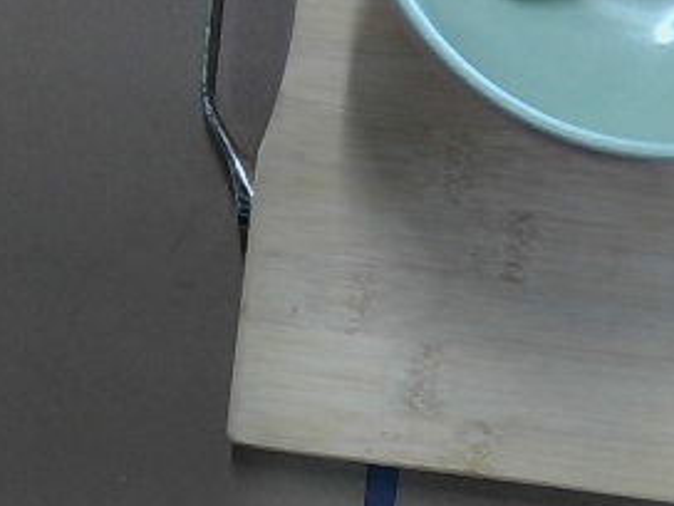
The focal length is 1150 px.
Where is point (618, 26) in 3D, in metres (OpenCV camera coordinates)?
(0.069, -0.055, 0.283)

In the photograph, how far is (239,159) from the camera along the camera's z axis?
1.037ft

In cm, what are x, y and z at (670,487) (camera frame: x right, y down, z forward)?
(9.0, 6.3, 30.1)

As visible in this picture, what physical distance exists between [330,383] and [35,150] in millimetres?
104

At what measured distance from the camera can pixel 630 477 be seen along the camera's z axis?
301 millimetres

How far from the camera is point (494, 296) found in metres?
0.304

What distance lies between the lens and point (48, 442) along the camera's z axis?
0.321 meters

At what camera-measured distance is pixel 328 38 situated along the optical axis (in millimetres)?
307

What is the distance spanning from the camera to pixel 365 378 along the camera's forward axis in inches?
12.03

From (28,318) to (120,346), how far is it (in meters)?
0.027

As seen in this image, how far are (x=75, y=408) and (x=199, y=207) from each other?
0.066 metres

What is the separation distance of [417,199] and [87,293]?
0.095 metres

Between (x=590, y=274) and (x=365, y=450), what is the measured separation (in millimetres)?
76

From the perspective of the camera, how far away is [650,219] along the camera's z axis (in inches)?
11.88

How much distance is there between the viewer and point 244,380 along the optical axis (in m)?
0.308

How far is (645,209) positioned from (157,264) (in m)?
0.133

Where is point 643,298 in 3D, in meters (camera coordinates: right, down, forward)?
(0.081, 0.012, 0.301)

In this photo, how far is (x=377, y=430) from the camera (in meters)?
0.305
